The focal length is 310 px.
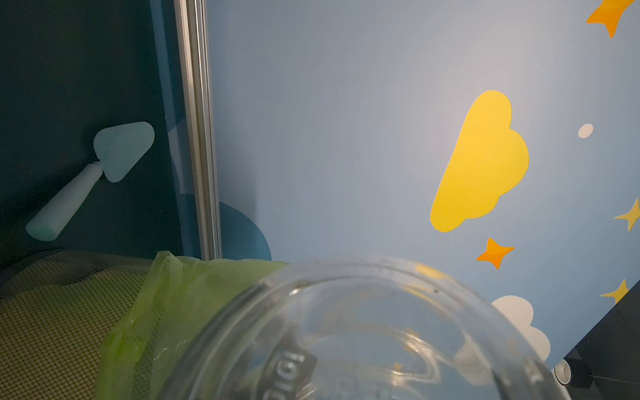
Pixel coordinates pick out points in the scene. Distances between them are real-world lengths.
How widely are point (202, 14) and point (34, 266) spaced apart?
0.332 metres

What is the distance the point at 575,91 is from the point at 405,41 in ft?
0.821

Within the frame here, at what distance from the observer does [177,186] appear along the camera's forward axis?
0.609 metres

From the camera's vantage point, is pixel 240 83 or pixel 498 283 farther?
pixel 498 283

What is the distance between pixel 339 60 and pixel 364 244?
330 mm

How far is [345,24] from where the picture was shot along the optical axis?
0.417 meters

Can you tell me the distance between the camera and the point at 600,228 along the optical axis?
0.514m

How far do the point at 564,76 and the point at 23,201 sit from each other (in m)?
0.652

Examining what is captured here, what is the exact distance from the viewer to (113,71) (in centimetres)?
41.5

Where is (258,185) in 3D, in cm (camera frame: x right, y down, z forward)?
(-11.0, -2.4, 59.1)

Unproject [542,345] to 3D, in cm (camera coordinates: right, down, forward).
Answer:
(54.1, 32.9, 70.4)

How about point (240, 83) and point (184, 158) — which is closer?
point (240, 83)

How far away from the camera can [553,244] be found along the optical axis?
1.806 ft

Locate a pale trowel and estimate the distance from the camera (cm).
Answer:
(93,175), 41.0 cm

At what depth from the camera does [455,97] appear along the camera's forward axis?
43.8 cm

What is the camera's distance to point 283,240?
65.3 centimetres

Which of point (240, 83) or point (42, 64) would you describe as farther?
point (240, 83)

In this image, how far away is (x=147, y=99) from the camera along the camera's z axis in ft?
1.589
